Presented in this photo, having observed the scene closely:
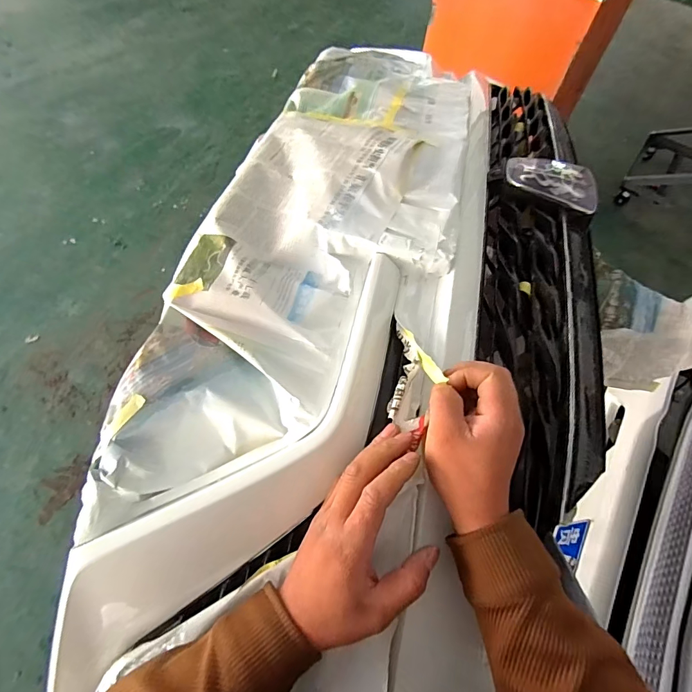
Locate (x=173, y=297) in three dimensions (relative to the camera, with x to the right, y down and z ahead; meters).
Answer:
(-0.193, -0.054, 0.440)

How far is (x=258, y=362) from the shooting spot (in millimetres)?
400

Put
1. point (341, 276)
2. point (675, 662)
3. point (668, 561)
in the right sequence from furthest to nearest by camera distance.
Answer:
1. point (668, 561)
2. point (675, 662)
3. point (341, 276)

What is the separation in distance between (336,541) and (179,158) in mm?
2509

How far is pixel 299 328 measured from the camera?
1.403 feet

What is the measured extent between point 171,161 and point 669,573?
103.95 inches

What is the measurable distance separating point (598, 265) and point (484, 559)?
0.48 meters

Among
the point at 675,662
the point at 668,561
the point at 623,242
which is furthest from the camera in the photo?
the point at 623,242

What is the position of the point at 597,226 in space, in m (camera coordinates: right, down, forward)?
(1.412, -0.669, 2.207)

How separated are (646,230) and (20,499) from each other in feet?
9.89

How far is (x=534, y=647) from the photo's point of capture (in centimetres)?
28.6

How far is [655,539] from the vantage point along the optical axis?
72.2 cm

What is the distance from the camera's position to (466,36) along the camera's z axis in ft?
5.03

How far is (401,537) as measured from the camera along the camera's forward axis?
14.37 inches

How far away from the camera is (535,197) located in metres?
0.56

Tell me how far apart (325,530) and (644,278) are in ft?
7.83

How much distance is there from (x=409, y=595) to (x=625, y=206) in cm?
252.5

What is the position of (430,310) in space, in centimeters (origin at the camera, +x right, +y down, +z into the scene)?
(9.8, -4.1, 45.7)

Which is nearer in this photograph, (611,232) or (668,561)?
(668,561)

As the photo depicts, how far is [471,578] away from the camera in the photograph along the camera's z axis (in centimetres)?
32.1

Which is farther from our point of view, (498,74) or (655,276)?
(655,276)

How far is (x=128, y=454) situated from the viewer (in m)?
0.38

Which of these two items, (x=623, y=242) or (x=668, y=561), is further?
(x=623, y=242)
